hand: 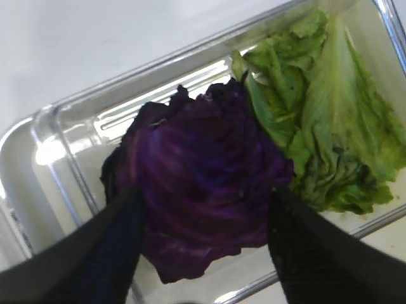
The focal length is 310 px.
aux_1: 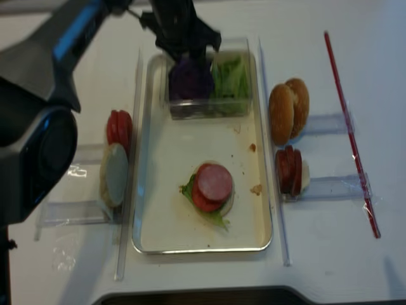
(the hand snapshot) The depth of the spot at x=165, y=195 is 164 millimeters.
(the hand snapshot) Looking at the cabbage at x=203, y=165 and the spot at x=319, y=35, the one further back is the spot at x=319, y=35.
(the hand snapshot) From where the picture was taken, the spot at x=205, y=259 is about 176 millimeters away.
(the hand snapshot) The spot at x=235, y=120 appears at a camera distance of 176 millimeters.
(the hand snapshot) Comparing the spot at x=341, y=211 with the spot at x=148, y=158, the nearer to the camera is the spot at x=148, y=158.
